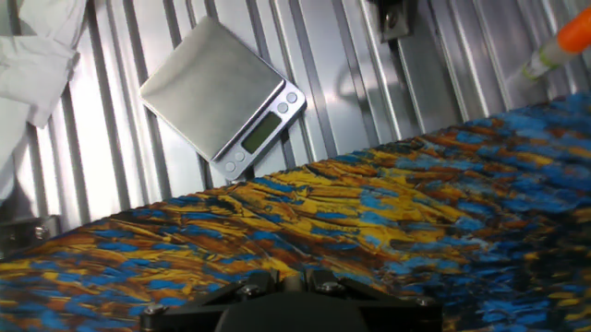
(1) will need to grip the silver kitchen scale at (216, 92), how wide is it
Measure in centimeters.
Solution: 12.3cm
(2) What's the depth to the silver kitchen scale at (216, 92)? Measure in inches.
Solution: 15.0in from the camera.
